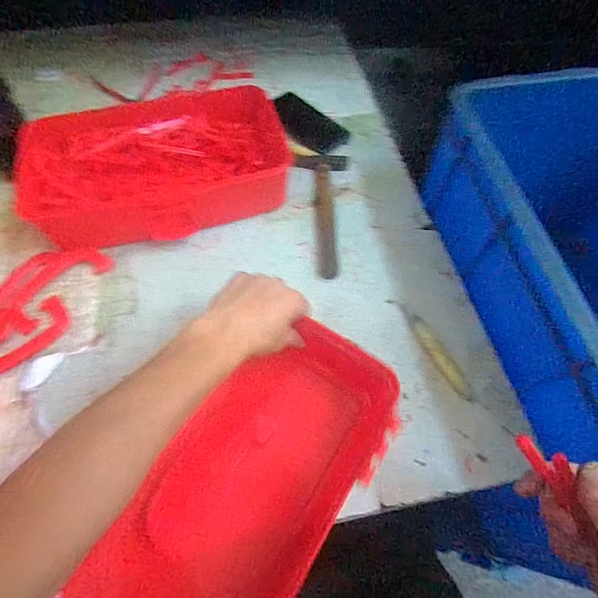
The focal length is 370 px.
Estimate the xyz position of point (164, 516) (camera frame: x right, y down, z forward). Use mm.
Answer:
(-133, 214, 366)

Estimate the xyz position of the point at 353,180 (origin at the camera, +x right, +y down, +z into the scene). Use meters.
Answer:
(0.086, -0.188, 0.590)

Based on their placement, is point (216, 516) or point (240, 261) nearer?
point (216, 516)

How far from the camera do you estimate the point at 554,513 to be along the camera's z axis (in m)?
0.278

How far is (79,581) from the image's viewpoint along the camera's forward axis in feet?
1.048

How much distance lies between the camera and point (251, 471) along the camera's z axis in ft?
1.302

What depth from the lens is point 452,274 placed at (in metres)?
0.520

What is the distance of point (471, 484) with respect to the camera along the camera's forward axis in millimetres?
394

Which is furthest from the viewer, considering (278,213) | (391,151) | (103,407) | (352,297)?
(391,151)

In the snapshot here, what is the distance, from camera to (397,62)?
747 millimetres

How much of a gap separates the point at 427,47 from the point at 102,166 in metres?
0.653

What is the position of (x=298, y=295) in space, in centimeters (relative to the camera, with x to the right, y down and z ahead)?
(-0.1, -0.3, 38.0)

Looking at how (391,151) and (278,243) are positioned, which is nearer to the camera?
(278,243)

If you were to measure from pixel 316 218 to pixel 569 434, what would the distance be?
1.311 feet

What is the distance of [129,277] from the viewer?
1.655 feet

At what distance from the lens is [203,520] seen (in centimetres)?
37.3

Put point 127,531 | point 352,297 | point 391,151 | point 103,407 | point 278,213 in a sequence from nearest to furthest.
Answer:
1. point 103,407
2. point 127,531
3. point 352,297
4. point 278,213
5. point 391,151

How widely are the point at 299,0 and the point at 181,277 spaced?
0.642m

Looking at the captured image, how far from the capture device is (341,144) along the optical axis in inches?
24.76

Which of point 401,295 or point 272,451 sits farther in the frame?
point 401,295

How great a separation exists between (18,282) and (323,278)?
402 millimetres

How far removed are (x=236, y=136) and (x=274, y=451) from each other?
45.3 cm

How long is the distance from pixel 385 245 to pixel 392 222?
4.7 cm
